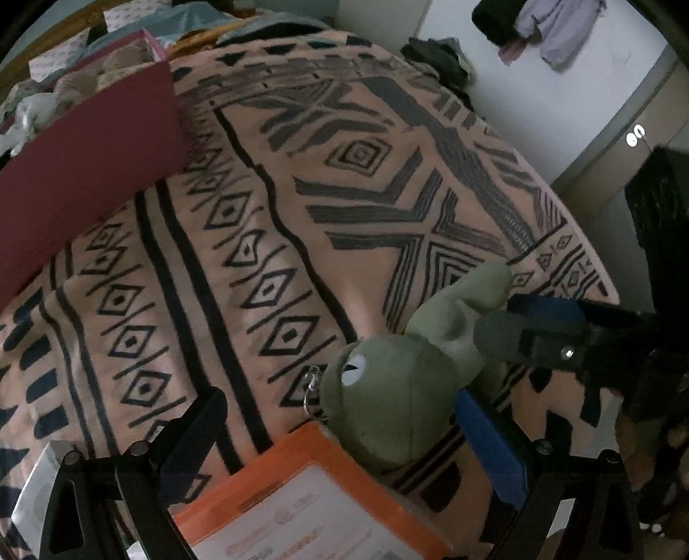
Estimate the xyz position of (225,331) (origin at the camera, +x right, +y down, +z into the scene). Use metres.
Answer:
(-0.069, 0.029, 0.151)

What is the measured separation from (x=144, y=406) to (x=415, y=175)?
0.883 ft

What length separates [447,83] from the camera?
110.3 centimetres

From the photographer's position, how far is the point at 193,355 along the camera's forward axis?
0.141 metres

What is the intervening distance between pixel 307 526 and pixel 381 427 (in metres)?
0.053

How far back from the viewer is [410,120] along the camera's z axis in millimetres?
274

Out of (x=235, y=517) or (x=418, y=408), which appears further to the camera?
(x=418, y=408)

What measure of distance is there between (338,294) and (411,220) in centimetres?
8.7

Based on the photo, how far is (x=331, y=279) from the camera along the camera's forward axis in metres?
0.177

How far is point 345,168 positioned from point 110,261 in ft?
0.652

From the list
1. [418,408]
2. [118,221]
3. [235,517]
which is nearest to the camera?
[235,517]

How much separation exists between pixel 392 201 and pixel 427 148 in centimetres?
9.3

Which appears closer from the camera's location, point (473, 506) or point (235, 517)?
point (235, 517)

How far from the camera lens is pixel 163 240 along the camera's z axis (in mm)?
166

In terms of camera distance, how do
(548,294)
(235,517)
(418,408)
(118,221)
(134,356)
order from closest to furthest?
1. (235,517)
2. (418,408)
3. (134,356)
4. (118,221)
5. (548,294)

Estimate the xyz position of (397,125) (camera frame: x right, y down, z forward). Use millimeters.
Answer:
(56, -166, 264)

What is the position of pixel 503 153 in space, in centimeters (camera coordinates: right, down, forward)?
(20.0, -16.5, 28.9)

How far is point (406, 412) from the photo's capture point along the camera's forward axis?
0.105 m

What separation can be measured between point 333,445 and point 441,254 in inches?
6.34

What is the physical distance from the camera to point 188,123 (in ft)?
0.721

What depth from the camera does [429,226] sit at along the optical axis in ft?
0.696

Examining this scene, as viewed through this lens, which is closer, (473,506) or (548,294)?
(473,506)

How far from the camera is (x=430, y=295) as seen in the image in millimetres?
189
